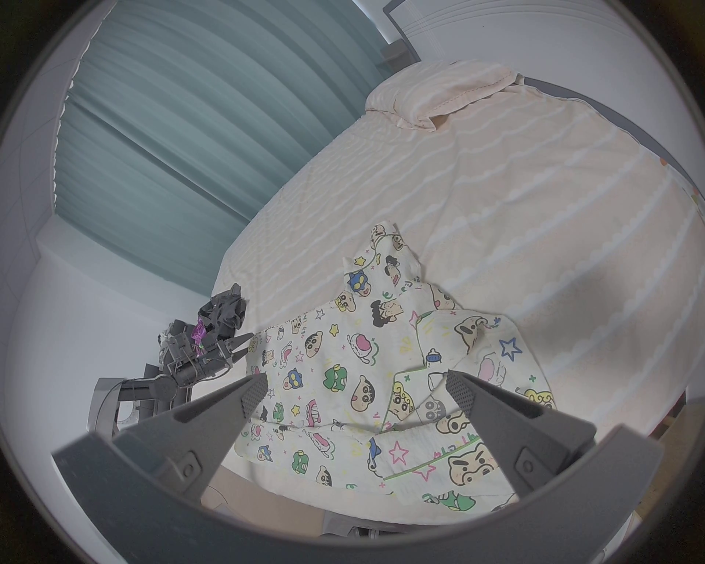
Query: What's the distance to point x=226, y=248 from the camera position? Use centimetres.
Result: Approximately 174.0 centimetres.
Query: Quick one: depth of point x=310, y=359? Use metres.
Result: Its depth is about 0.335 metres.
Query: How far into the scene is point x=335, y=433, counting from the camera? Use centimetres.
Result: That's 24.6 centimetres.
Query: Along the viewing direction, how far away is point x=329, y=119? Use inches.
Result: 42.3 inches.
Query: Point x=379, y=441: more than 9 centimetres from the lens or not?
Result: yes
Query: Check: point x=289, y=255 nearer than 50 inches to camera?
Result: yes
